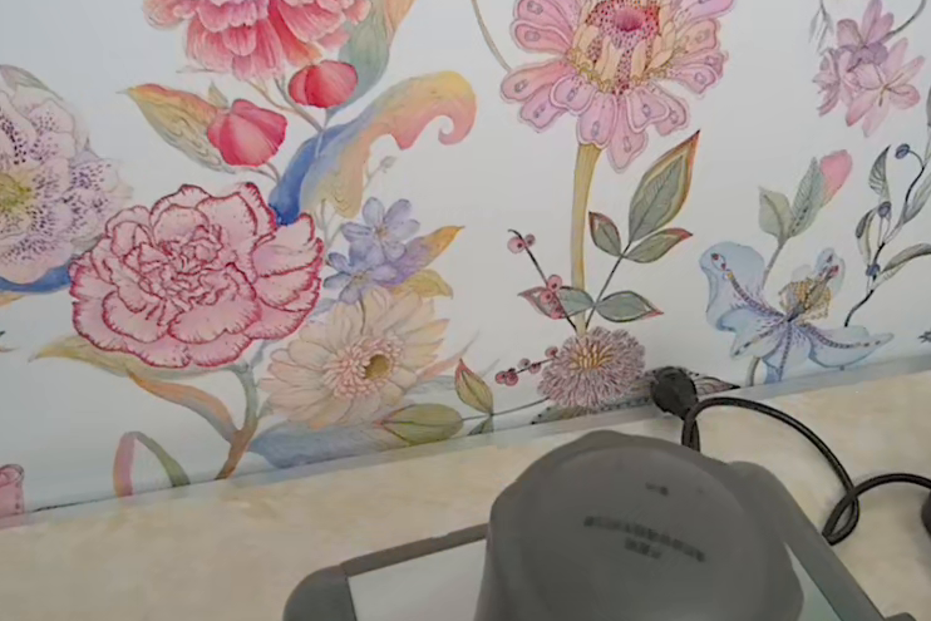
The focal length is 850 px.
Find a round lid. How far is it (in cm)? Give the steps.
Pixel: (650, 582)
Edge pixels: (495, 506), (795, 619)
Size in pixels = √((795 - 495)² + (619 - 506)²) = 321 px
Real size ≈ 7.2 cm
Distance from the camera = focal length × real size / size in pixels = 850 × 7.2 / 321 = 19.1 cm
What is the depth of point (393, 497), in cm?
61.7
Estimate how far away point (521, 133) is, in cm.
54.7
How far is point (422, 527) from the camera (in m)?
0.597
